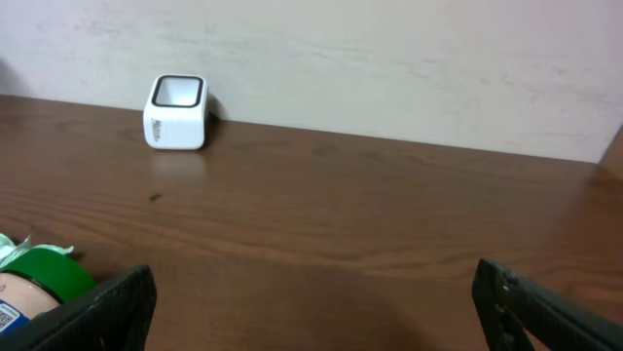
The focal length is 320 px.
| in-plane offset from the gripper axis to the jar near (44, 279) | 17.5 cm left and 7.7 cm down. |
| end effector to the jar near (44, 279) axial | 8.6 cm. |
